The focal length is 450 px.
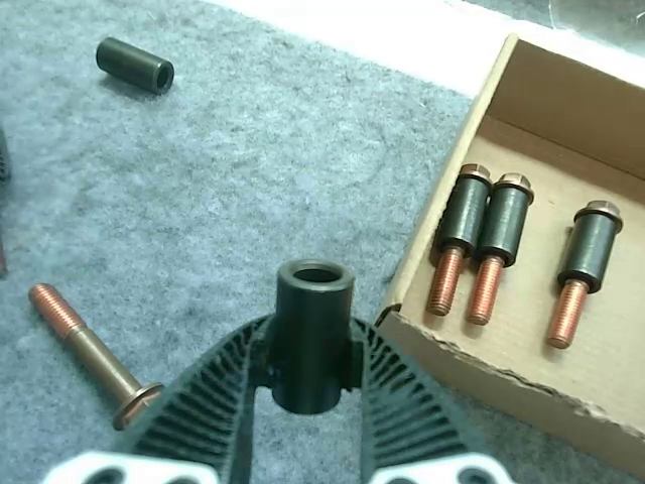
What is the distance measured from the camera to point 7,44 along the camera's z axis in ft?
0.800

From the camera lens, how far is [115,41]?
23.2 centimetres

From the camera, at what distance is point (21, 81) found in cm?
23.4

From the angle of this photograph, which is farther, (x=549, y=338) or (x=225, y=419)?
(x=549, y=338)

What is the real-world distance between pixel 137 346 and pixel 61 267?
0.049 meters

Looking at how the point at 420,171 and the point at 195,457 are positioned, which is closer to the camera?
the point at 195,457

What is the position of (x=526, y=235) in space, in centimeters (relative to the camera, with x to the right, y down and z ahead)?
(9.4, -0.4, 22.2)

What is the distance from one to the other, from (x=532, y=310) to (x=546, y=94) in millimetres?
110

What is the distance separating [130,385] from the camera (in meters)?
0.167

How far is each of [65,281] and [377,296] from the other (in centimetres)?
13.2

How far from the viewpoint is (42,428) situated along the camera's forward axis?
0.164 metres

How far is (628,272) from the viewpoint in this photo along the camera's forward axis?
0.718ft

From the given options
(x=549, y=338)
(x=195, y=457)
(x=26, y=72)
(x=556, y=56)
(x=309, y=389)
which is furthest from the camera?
(x=26, y=72)

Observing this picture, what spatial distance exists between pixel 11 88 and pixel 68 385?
159mm

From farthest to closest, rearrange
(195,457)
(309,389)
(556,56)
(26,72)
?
(26,72)
(556,56)
(309,389)
(195,457)

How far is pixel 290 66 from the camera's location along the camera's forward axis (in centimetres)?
26.0

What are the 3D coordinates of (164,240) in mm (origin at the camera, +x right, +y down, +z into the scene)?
(-76, -1, 203)

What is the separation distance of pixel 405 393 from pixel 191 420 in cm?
4.2

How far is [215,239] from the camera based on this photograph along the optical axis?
0.674 feet

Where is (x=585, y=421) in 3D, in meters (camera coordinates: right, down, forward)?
(0.081, 0.058, 0.147)

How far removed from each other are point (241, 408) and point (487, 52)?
0.271 metres

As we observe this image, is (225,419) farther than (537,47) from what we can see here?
No

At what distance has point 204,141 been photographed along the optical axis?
0.750 ft
